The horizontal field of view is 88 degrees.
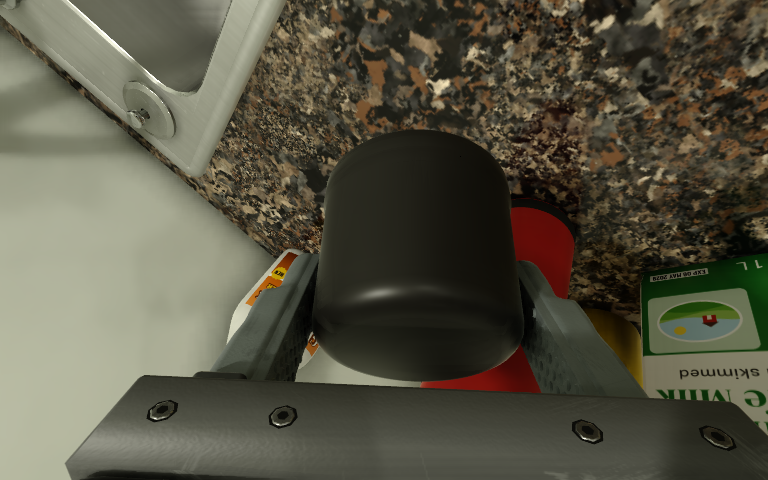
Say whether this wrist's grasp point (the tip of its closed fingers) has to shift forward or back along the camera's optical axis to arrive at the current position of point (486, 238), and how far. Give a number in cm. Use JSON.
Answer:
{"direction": "back", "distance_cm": 4.3}

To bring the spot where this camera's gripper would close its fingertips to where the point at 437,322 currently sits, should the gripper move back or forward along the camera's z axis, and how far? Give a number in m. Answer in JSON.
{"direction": "back", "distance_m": 0.052}

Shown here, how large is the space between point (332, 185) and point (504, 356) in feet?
0.277

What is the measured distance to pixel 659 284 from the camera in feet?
1.015

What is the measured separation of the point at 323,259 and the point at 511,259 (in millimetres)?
60

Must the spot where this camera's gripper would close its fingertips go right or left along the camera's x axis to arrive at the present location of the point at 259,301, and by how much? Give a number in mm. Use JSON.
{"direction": "left", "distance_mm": 51}

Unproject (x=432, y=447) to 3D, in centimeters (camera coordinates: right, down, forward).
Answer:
(0.8, 3.2, 6.2)

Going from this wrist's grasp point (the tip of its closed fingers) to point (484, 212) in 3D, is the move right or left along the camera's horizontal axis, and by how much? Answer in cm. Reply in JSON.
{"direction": "right", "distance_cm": 1.9}

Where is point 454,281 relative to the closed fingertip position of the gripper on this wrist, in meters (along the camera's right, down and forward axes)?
(0.007, -0.005, -0.057)

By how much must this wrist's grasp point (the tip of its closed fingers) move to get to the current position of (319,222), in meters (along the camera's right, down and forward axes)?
(-0.086, -0.036, 0.297)

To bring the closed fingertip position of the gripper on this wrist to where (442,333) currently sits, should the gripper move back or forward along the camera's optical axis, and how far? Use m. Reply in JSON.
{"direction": "back", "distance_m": 0.047}

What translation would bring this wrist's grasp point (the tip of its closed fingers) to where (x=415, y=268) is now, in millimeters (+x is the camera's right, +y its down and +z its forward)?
(-4, -8, -56)

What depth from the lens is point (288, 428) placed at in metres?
0.065

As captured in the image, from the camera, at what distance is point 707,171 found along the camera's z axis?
0.262 meters

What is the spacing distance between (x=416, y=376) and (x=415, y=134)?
86 millimetres

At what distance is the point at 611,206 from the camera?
11.96 inches

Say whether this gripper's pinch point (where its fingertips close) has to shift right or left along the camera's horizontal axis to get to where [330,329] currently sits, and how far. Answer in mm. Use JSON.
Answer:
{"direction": "left", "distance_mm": 28}

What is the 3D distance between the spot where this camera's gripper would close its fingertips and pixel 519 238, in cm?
15.5

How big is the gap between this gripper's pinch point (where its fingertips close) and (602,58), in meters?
0.194

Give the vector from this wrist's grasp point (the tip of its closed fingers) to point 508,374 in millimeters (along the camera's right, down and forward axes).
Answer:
(55, 56, 52)
